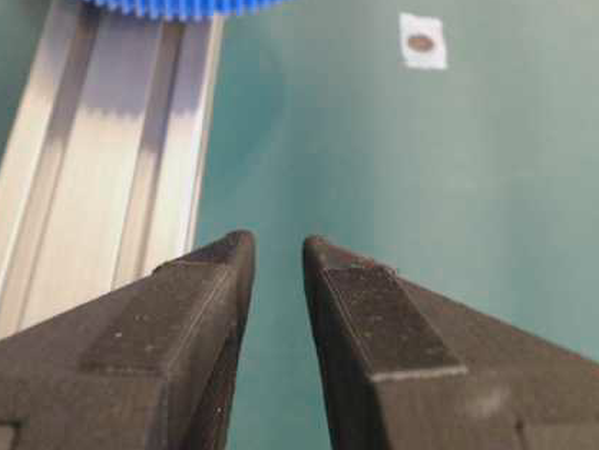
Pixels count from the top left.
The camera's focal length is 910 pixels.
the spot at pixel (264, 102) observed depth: 358 millimeters.
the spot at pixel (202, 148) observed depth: 332 millimeters.
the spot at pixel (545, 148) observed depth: 355 millimeters.
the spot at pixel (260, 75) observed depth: 368 millimeters.
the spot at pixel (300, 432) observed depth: 266 millimeters.
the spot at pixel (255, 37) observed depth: 384 millimeters.
